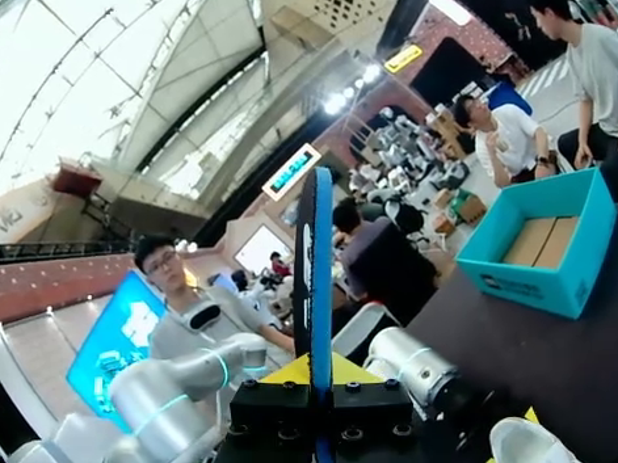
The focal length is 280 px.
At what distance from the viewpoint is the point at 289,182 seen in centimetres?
737.9

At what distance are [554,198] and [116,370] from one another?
83.54 inches

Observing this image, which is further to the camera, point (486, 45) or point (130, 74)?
point (486, 45)

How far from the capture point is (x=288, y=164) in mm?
7321

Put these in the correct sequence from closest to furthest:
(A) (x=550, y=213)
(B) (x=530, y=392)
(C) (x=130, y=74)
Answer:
(B) (x=530, y=392)
(A) (x=550, y=213)
(C) (x=130, y=74)

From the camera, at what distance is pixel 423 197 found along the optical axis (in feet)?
14.431

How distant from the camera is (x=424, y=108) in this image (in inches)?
222.81

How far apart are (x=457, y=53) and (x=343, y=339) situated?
21.774 ft

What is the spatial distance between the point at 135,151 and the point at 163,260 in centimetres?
538.7

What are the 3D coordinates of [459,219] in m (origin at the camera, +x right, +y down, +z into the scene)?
(1.734, -0.163, 2.855)

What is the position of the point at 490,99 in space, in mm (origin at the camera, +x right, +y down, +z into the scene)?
(1910, -1483, 2261)

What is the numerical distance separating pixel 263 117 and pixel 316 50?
7.069 feet

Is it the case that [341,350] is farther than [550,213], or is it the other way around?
[341,350]

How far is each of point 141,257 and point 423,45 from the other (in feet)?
22.517

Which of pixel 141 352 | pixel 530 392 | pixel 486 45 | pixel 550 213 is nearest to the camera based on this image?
pixel 530 392

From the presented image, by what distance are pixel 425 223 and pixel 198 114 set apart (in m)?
5.279

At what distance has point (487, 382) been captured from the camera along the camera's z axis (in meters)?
0.424

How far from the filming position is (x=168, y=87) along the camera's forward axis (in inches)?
178.00

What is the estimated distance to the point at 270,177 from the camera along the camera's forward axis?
7.521m

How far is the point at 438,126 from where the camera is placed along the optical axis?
4656 millimetres

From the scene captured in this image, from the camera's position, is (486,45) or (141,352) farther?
(486,45)

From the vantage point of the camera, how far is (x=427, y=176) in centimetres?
453.8

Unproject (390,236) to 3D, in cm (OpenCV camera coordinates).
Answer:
(54.0, 3.1, 178.6)
